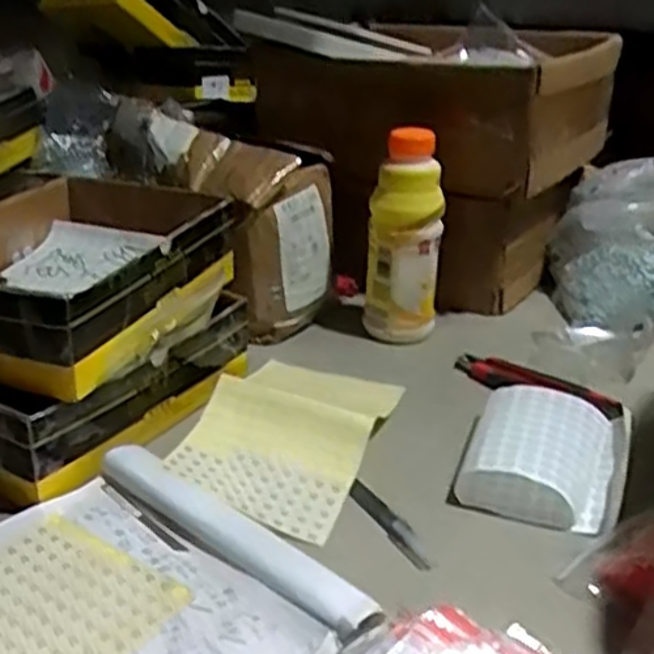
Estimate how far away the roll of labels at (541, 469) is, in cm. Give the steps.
Edges: (470, 437), (624, 480)
Real size ≈ 11.4 cm
Apparent size = √((624 - 470)² + (480 - 437)²) = 160 px
Focal length ≈ 850 px
Depth = focal length · real size / apparent size = 850 · 11.4 / 160 = 60.6 cm
